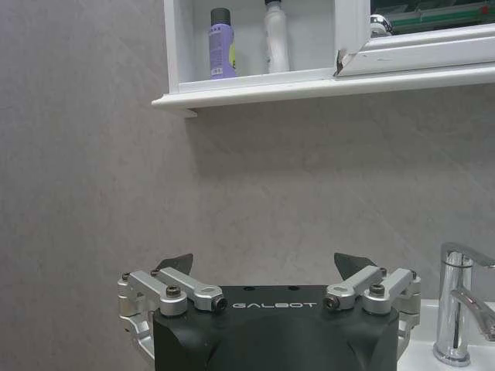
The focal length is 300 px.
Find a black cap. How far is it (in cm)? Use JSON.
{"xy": [220, 15], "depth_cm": 49.1}
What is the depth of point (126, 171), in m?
0.641
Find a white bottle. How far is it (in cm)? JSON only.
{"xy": [275, 19], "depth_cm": 51.0}
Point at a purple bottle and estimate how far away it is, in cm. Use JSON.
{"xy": [222, 48], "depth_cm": 49.1}
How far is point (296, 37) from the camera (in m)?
0.547
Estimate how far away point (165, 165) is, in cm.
62.3
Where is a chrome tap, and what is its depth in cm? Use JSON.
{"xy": [459, 258], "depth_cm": 44.3}
